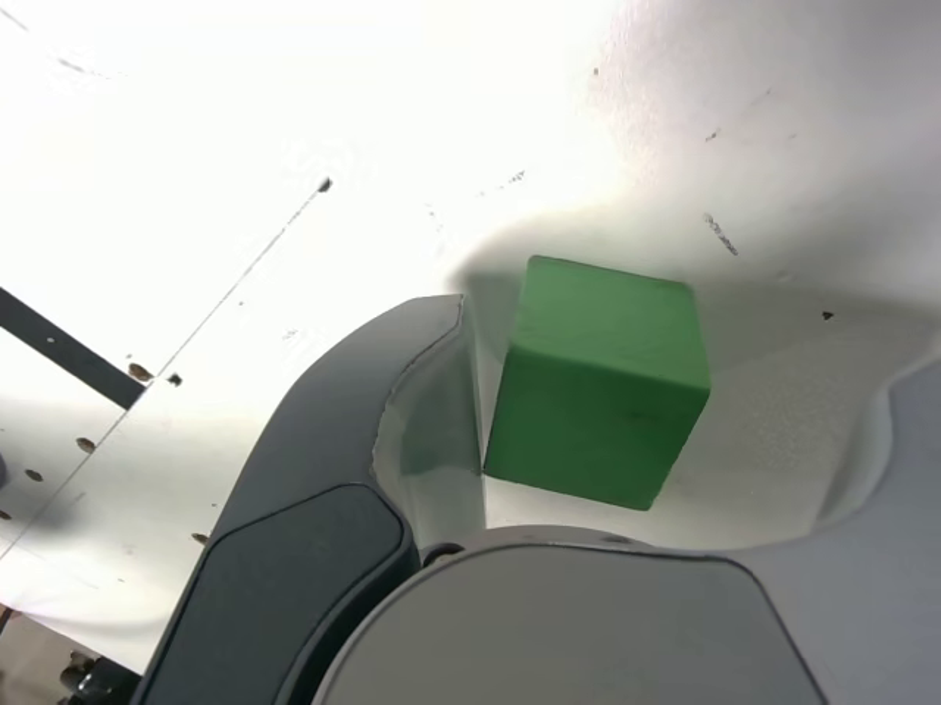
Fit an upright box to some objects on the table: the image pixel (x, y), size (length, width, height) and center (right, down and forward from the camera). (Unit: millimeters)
green cube: [605, 384], [38, 32, 45], [28, 4, 132] mm

